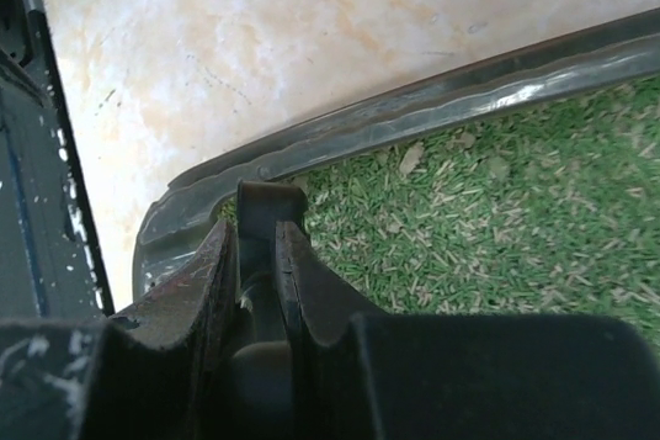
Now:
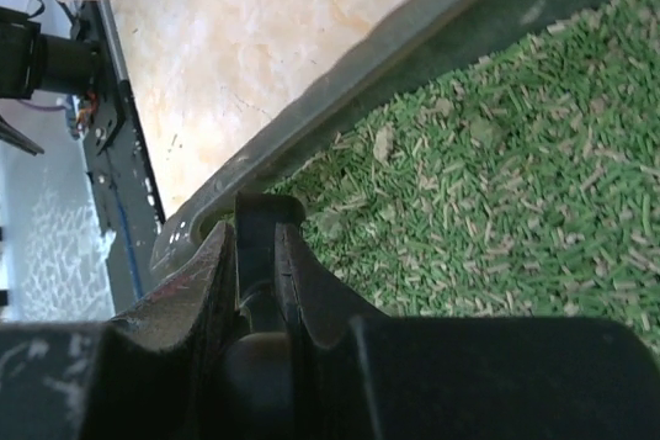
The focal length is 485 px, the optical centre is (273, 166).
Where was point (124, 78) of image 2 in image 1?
[37, 8]
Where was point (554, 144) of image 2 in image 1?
[545, 186]
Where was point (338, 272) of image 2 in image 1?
[329, 262]
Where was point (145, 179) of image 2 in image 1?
[58, 130]
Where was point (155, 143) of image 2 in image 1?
[79, 93]
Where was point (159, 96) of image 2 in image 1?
[93, 43]
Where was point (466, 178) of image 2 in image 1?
[481, 201]
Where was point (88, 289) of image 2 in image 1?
out of view
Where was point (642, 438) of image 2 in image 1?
on the gripper
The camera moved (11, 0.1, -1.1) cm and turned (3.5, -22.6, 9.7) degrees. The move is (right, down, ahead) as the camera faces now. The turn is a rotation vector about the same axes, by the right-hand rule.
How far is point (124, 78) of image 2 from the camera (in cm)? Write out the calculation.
Same point in image 1: (37, 8)
Lens distortion: small
With the camera's turn undone = (37, 8) rotated by (-3.5, 22.6, -9.7) degrees = (228, 77)
Shift in x = 228 − 124 = 104 px
Pixels from centre = 228 − 273 = -45 px
Depth = (focal length × move right − pixels from centre × move ahead) ÷ shift = (485 × 11 − (-45) × (-1.1)) ÷ 104 = (5335 − 49.5) ÷ 104 = 5285.5 ÷ 104 = 50.8 cm
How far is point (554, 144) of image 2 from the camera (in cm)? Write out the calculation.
Same point in image 1: (545, 186)
Lens distortion: small
With the camera's turn undone = (545, 186) rotated by (-3.5, 22.6, -9.7) degrees = (893, 144)
Shift in x = 893 − 554 = 339 px
Pixels from centre = 893 − 273 = 620 px
Depth = (focal length × move right − pixels from centre × move ahead) ÷ shift = (485 × 11 − 620 × (-1.1)) ÷ 339 = (5335 − (-682)) ÷ 339 = 6017 ÷ 339 = 17.7 cm
